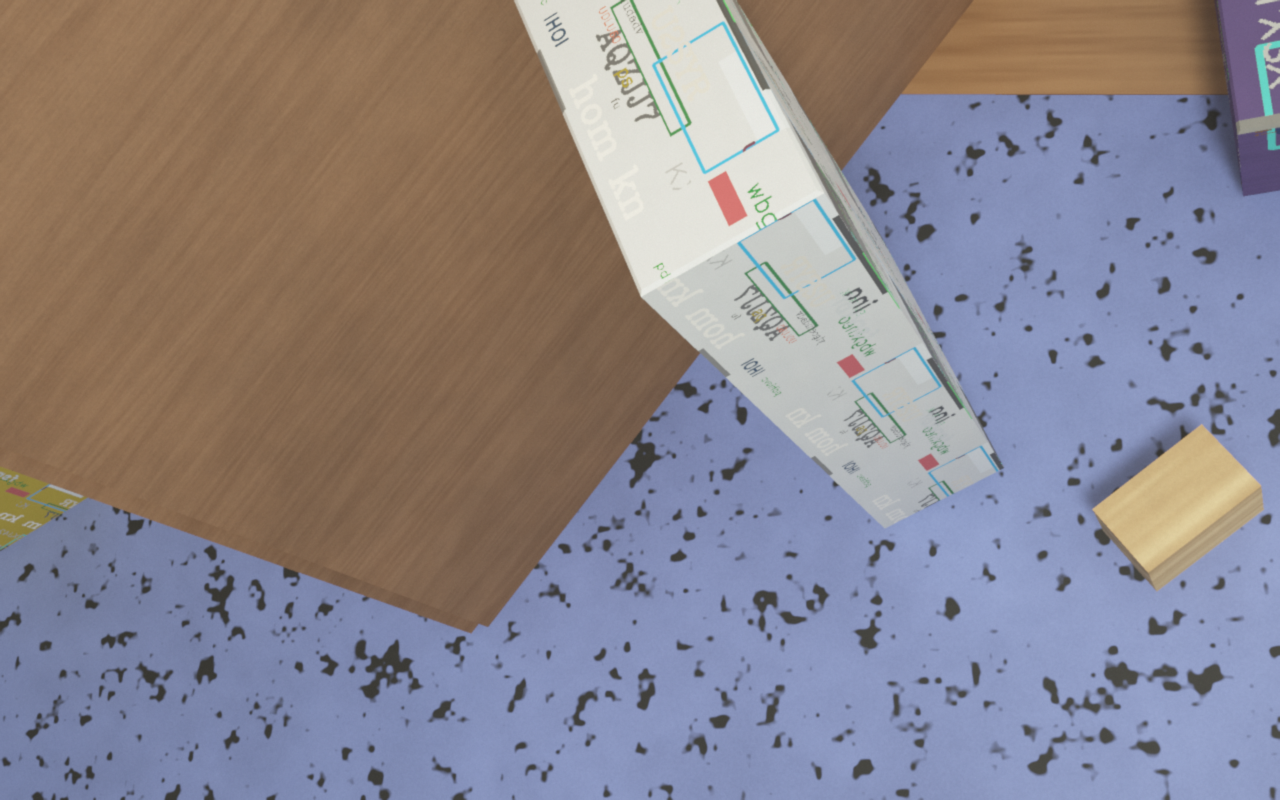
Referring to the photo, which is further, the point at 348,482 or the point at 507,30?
the point at 348,482

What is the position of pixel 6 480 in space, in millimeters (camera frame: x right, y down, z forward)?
(-228, 29, 535)

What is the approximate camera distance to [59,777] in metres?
0.530

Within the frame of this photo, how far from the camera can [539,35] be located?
306mm

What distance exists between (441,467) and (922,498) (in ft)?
0.451

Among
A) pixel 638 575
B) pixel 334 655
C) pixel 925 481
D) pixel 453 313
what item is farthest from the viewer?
pixel 334 655

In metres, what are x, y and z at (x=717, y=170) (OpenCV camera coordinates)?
(0.015, -0.043, 0.279)

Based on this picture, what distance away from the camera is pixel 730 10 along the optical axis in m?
0.293

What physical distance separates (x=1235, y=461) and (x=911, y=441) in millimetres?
83

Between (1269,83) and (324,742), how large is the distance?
1.144ft

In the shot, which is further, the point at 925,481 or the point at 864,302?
the point at 925,481

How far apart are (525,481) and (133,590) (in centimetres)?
18.3

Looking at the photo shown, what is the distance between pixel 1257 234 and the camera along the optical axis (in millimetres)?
423

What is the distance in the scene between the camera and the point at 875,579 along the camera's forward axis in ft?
1.427

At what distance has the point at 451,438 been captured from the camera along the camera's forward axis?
40.9cm

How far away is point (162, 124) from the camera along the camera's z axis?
28.6cm

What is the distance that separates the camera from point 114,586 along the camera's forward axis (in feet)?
1.795
